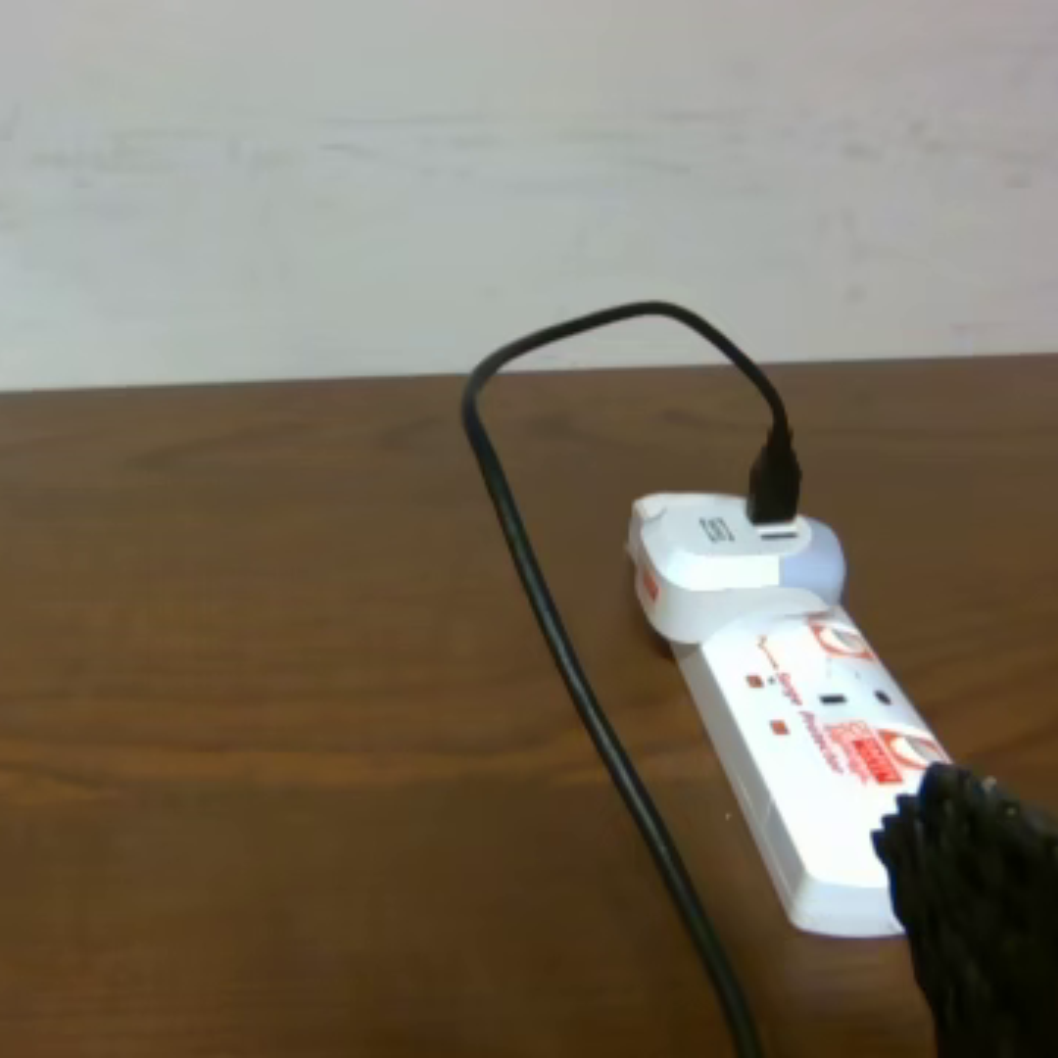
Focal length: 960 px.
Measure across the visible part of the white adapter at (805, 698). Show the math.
Physical span ~ 6.5 cm
Endpoints: (713, 742), (878, 664)
Span in the image = sqrt((878 - 713)**2 + (742 - 664)**2) = 183 px
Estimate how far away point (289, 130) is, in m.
0.543
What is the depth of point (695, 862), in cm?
29.1
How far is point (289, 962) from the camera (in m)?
0.268
